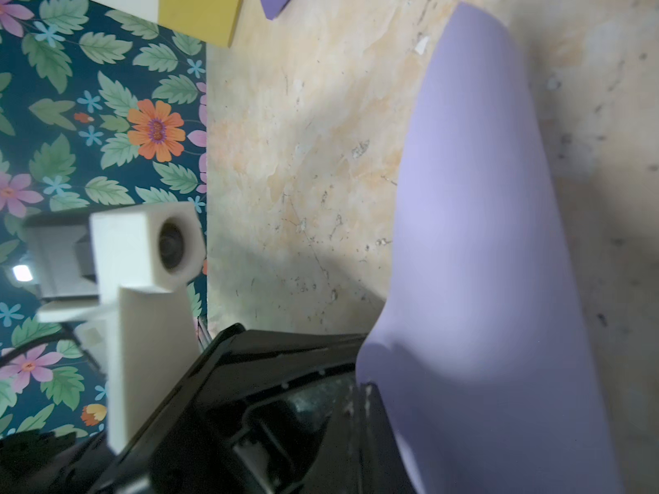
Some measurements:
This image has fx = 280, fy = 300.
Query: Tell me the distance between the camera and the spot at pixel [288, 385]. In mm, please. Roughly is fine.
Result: 110 mm.
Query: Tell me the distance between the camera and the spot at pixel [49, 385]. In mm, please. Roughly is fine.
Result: 516 mm.
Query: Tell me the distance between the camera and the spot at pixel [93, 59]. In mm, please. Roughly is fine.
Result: 504 mm.
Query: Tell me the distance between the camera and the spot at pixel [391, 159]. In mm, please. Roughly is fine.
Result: 130 mm.
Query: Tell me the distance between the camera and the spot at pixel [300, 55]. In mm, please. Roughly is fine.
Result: 206 mm.
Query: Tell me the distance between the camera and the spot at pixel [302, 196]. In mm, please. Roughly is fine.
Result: 208 mm.
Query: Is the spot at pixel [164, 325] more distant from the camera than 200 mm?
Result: No.
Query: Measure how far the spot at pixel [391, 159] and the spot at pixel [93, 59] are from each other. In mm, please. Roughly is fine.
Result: That's roughly 630 mm.
